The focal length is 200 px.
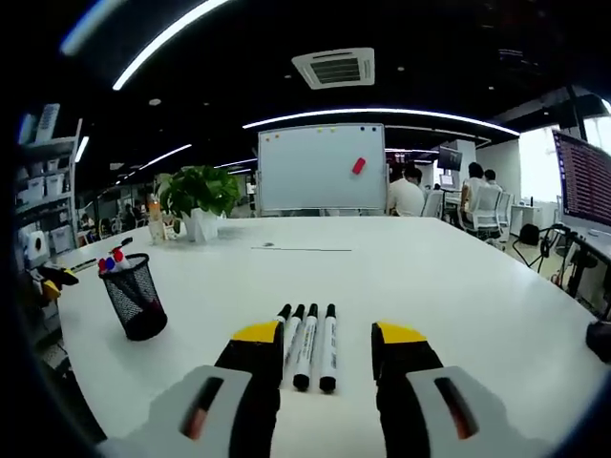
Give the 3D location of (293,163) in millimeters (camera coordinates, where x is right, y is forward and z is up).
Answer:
(-190, 1352, 488)

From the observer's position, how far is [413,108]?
318.2 cm

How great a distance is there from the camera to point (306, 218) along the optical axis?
1089mm

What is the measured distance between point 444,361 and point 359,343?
0.10m

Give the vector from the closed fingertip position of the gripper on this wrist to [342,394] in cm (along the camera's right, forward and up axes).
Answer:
(0.7, 0.2, -8.1)

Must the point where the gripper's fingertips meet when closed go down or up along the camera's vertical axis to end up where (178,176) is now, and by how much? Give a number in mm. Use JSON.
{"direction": "up", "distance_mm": 268}

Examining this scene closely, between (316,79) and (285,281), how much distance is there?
287.5 centimetres

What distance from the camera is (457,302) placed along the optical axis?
0.774 feet

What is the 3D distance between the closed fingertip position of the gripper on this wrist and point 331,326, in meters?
0.10

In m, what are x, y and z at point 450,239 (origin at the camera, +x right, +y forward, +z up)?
(0.428, 0.570, -0.019)

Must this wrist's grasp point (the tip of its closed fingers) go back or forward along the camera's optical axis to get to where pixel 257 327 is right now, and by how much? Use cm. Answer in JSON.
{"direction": "back", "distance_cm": 4.1}

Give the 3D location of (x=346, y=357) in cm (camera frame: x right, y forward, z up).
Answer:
(2.6, 17.5, -12.5)

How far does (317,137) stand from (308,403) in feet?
4.62

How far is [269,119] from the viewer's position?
12.478 ft

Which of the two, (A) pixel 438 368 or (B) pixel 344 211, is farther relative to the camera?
(B) pixel 344 211

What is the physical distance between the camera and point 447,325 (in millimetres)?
195

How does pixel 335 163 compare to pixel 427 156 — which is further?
pixel 427 156

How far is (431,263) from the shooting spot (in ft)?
1.28

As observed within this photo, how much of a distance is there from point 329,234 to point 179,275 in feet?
1.64

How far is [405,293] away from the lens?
0.29 m

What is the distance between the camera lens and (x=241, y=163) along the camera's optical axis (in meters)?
4.75

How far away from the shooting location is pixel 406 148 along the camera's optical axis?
5.00m

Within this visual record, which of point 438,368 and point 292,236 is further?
point 292,236

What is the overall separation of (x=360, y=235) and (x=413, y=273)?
33.2 cm

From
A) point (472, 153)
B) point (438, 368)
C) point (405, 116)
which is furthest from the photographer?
point (472, 153)

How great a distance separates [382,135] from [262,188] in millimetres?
936

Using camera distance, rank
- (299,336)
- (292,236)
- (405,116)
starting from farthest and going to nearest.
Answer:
(405,116), (292,236), (299,336)
